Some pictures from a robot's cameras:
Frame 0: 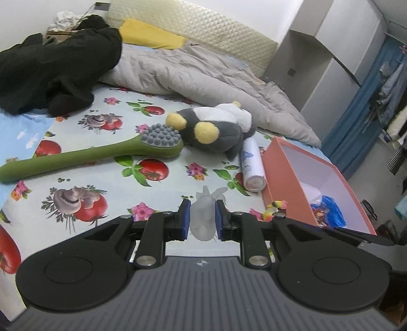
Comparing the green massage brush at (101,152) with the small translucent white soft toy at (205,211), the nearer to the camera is the small translucent white soft toy.
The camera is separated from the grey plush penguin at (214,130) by 42.7 cm.
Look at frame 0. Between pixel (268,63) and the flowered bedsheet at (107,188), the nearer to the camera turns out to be the flowered bedsheet at (107,188).
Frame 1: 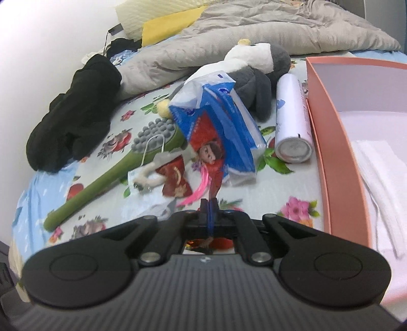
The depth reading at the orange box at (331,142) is 18.0 cm.
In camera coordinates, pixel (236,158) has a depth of 25.9 cm.
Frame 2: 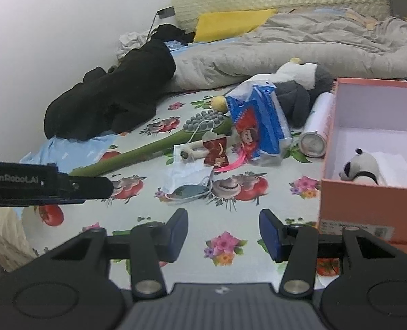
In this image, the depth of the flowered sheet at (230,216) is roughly 39.3 cm.
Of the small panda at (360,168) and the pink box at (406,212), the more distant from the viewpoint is the small panda.
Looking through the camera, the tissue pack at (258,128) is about 47.8 cm away.
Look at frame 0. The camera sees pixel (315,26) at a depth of 126.9 cm.
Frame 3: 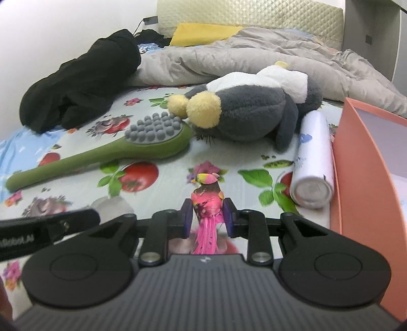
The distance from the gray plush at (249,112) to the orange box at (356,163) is 15.2 cm.
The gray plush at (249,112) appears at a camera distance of 24.1 cm.
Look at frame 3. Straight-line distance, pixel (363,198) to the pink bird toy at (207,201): 14.9 cm.
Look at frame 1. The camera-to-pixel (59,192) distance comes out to 42.9 cm.
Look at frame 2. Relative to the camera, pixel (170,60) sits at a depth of 83.4 cm.
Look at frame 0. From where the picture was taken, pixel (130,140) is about 40.5 cm away.
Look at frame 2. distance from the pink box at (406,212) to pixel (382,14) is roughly 205.9 cm
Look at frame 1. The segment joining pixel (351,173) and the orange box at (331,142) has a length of 7.0 cm.
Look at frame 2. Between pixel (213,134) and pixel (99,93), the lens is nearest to pixel (213,134).
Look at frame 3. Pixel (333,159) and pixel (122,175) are 33.9 cm apart.
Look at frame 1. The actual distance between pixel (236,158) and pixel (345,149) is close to 15.0 cm.
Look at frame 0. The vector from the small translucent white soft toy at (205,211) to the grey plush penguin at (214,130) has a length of 30.3 cm.
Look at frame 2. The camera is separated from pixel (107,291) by 5.4 cm.
